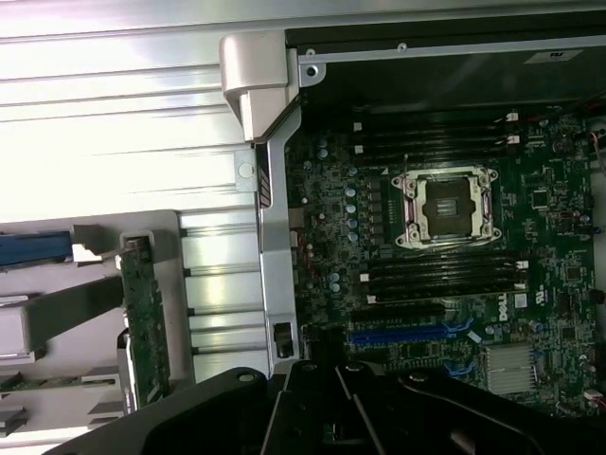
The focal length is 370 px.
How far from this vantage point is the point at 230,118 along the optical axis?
364 mm

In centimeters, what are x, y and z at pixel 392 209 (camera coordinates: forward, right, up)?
(35.0, 8.5, 2.1)

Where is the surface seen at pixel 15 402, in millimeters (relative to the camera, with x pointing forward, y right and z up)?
(366, -284, -169)

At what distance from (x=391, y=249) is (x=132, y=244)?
230 millimetres

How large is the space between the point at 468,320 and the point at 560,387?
0.121 meters

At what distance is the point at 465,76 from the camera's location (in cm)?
26.3

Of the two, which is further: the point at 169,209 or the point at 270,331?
the point at 169,209

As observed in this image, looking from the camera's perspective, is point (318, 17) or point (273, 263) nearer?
point (273, 263)

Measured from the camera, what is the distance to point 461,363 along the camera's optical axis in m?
0.358

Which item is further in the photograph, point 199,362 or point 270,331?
point 199,362

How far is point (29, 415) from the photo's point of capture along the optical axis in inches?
14.47

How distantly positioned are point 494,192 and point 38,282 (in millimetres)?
451

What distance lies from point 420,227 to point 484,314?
10.6 cm

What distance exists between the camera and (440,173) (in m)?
0.349

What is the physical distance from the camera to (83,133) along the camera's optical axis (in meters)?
0.365

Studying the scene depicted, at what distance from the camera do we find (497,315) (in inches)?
14.07

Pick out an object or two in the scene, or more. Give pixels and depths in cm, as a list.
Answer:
- CPU socket (446, 203): 35.0 cm
- gpu (144, 321): 30.9 cm

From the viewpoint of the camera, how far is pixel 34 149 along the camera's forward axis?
36.7 centimetres
